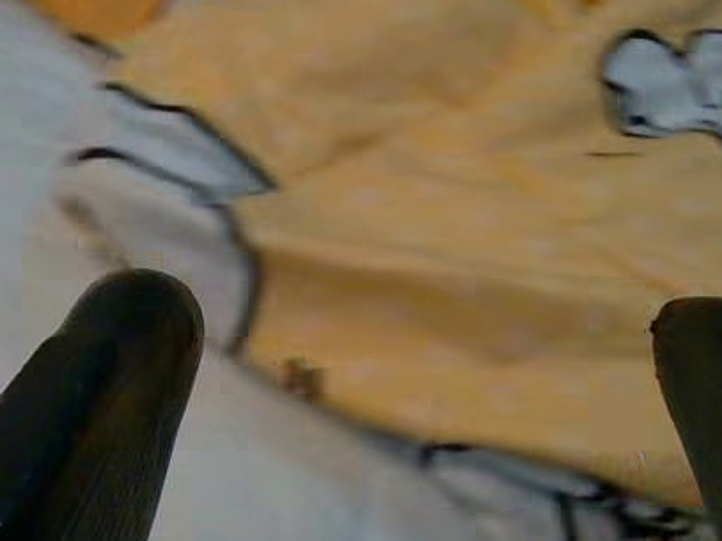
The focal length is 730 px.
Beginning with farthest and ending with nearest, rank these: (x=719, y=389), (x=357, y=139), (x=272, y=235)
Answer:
1. (x=357, y=139)
2. (x=272, y=235)
3. (x=719, y=389)

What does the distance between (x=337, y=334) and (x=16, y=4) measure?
0.418 m

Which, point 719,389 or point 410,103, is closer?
point 719,389

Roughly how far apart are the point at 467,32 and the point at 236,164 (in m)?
0.157

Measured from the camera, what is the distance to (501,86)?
1.237 ft

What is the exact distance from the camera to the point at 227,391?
292mm

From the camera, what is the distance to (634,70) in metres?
0.412

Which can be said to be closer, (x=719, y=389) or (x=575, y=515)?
(x=719, y=389)

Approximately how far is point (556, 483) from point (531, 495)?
12 mm

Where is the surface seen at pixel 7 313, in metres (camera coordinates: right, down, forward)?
(-0.153, 0.018, 0.313)

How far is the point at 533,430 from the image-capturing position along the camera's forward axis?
27.4 centimetres

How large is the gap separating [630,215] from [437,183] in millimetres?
94

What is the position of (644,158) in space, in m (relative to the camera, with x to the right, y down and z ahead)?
(0.147, -0.058, 0.371)

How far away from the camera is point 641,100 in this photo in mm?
406

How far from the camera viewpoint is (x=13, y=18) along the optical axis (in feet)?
1.690

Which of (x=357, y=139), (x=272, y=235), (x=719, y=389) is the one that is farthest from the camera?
(x=357, y=139)

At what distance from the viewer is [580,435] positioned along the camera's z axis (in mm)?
275

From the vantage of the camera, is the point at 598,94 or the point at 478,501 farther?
the point at 598,94

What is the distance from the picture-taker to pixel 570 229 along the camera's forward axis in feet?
1.034

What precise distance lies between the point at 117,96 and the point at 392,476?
20.1 cm

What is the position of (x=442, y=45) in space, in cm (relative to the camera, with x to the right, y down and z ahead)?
(4.3, -11.8, 37.5)

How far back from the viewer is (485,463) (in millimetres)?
283

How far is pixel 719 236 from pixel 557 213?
0.093 meters
